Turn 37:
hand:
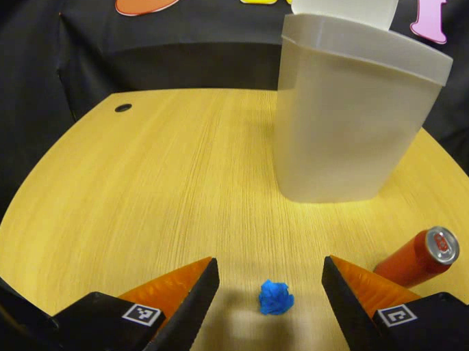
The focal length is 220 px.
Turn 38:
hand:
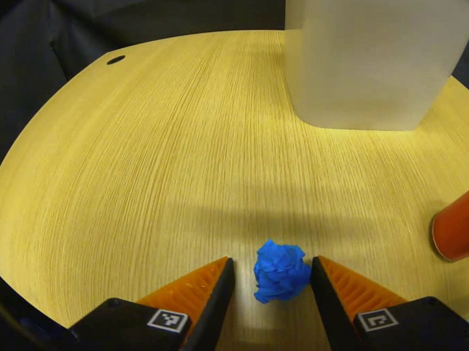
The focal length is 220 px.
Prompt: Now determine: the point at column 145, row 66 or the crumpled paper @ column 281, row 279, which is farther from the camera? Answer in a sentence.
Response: I'd go with the point at column 145, row 66.

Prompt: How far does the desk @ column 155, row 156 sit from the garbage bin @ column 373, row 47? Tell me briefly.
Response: Straight line: 0.238 meters.

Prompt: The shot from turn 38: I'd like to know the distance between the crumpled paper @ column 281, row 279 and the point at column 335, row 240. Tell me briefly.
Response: Looks like 0.056 meters.

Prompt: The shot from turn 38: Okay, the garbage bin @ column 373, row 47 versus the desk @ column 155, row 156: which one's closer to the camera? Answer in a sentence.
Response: The closer one is the garbage bin.

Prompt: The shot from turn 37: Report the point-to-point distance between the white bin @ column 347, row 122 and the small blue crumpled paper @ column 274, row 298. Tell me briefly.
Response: Close to 0.228 meters.

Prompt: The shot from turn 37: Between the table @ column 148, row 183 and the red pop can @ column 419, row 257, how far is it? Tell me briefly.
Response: Straight line: 0.380 meters.

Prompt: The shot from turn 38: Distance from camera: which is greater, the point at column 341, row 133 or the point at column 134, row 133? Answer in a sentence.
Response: The point at column 134, row 133 is more distant.

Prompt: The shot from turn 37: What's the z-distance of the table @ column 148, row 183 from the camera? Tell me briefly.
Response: Roughly 0.344 meters.

